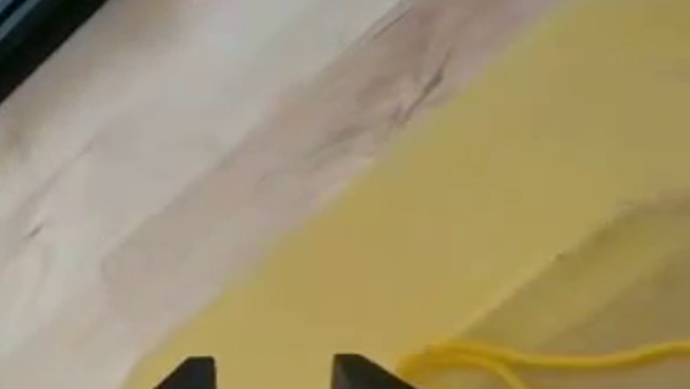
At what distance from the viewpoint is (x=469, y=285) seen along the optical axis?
17.3 cm

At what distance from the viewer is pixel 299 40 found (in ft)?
0.77

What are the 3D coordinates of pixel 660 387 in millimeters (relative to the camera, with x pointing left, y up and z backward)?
(-62, -39, -160)

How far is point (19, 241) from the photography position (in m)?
0.25

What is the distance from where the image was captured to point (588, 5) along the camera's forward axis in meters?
0.12

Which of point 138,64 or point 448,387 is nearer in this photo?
point 448,387

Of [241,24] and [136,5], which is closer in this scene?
[241,24]

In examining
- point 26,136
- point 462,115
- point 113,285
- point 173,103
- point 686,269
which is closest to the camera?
point 462,115

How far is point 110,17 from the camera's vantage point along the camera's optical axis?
10.79 inches

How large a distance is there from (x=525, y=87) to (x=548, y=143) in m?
0.01

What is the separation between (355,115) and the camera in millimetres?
216

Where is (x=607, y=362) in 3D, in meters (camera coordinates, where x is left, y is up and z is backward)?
(-0.053, -0.035, -0.164)

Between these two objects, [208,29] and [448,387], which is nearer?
[448,387]

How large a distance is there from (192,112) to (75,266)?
6.2 centimetres

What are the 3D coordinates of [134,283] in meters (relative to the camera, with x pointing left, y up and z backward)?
(0.064, -0.027, -0.221)

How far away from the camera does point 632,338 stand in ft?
0.54

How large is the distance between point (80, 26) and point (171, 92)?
6.1 cm

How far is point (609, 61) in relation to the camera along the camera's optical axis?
127 mm

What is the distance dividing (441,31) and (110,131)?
0.369 feet

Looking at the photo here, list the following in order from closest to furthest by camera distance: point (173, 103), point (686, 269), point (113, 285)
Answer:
point (686, 269)
point (113, 285)
point (173, 103)

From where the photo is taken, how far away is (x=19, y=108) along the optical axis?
275mm

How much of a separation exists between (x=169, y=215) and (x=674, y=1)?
0.15 metres

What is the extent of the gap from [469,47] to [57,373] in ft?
0.50
